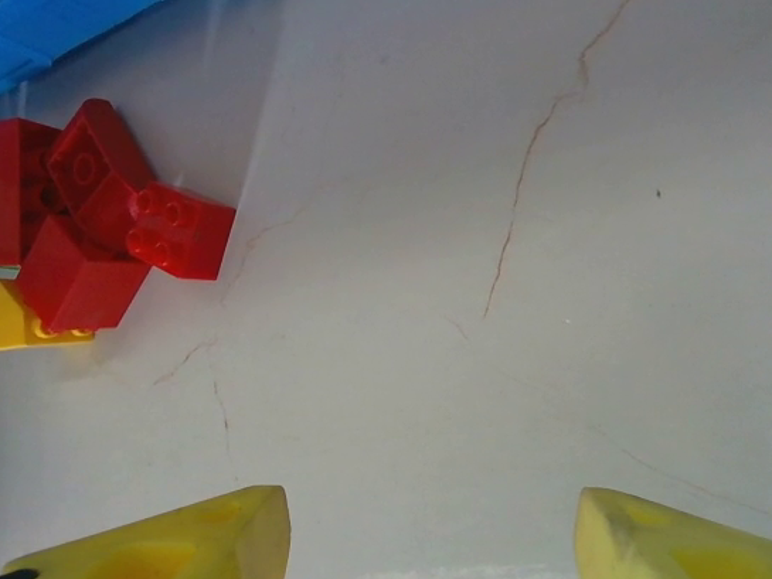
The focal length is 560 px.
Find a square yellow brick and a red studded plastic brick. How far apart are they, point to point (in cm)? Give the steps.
Square yellow brick: at (10, 324), depth ≈ 24.0 cm
Red studded plastic brick: at (180, 235), depth ≈ 21.3 cm
Difference across the image ≈ 9.3 cm
Depth difference = 24.0 - 21.3 = 2.7 cm
Distance = sqrt(difference across the image^2 + depth difference^2) = sqrt(9.3^2 + 2.7^2) = 9.7 cm
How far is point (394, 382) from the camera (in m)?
0.199
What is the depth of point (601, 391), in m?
0.171
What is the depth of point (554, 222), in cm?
17.5
